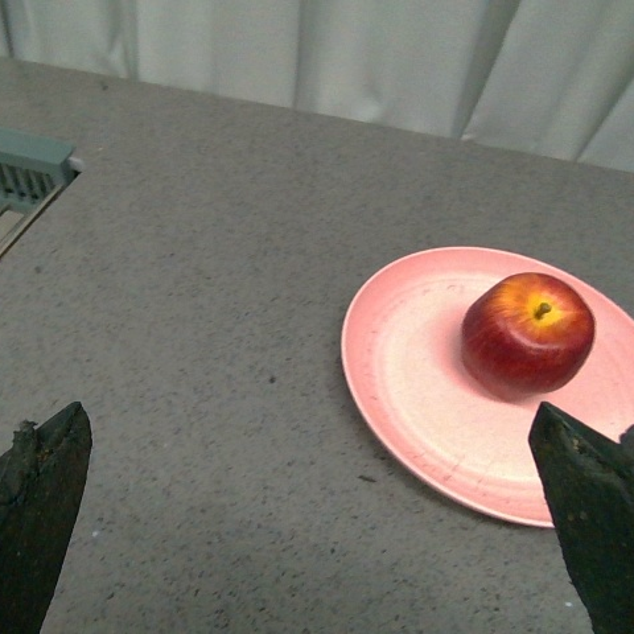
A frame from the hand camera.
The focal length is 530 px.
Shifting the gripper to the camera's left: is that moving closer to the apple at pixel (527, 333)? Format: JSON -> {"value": "no"}
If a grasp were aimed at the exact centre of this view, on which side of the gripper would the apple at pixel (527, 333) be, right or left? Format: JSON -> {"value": "right"}
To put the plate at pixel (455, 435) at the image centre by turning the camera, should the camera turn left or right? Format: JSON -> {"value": "right"}
